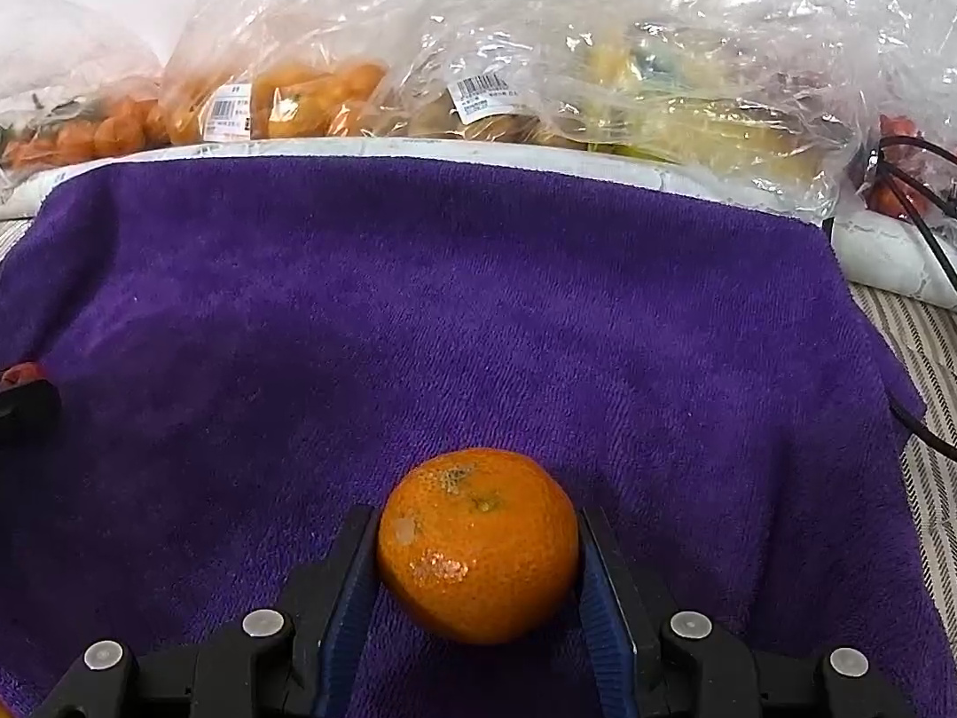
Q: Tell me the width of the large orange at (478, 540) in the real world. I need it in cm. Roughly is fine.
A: 4
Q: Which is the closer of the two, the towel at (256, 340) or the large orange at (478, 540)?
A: large orange
